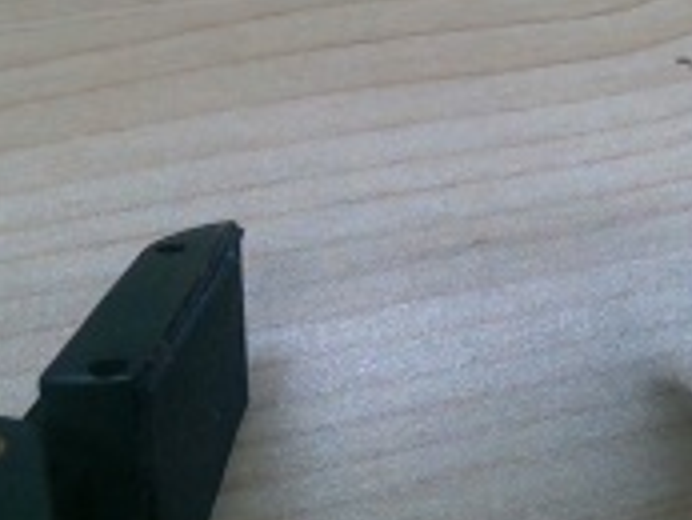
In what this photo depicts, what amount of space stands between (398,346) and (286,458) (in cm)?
2.0

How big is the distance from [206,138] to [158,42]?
2.1cm

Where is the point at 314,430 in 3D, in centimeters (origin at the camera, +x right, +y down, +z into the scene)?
(-0.4, 2.1, 10.6)

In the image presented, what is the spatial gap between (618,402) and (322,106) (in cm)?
6.0

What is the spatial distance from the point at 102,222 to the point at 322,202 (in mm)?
30

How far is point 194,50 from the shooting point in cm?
13.7

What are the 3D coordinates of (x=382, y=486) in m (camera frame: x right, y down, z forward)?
(0.004, 0.027, 0.102)

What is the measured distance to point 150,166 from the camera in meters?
0.126

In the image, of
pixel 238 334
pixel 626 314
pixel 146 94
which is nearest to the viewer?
pixel 238 334

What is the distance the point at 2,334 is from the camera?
0.375ft

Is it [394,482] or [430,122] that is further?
[430,122]

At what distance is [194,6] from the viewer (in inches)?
5.58

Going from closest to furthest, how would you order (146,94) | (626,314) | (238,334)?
(238,334)
(626,314)
(146,94)

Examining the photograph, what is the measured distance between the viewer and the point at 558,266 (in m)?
0.116

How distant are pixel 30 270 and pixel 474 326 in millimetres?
60

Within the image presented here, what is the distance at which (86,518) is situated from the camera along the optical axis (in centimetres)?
6.9

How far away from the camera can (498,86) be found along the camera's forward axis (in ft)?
0.431

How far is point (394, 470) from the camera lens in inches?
4.07

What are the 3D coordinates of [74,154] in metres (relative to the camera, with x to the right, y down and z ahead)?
(-0.039, -0.015, 0.128)

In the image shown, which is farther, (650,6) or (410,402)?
(650,6)

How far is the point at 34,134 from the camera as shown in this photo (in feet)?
0.426
